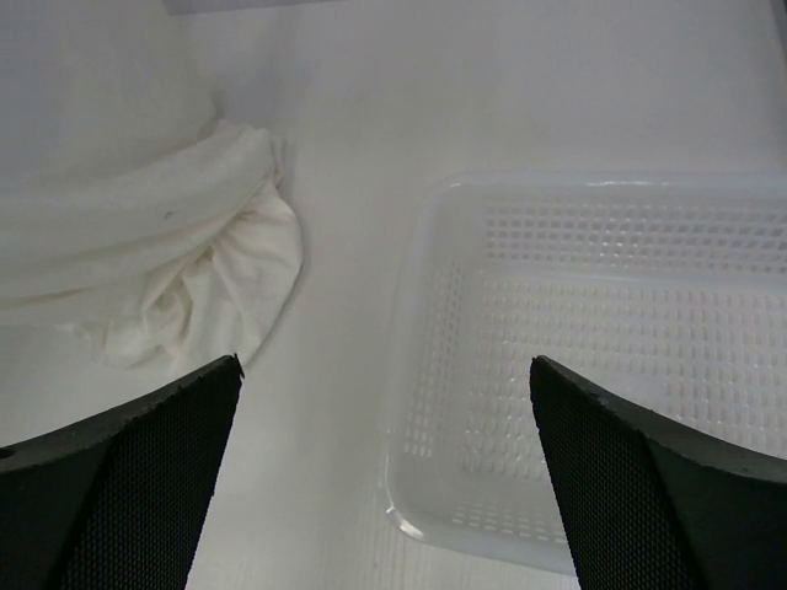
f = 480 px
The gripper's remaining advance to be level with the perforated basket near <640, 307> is 17.7cm.
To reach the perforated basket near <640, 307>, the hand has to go right.
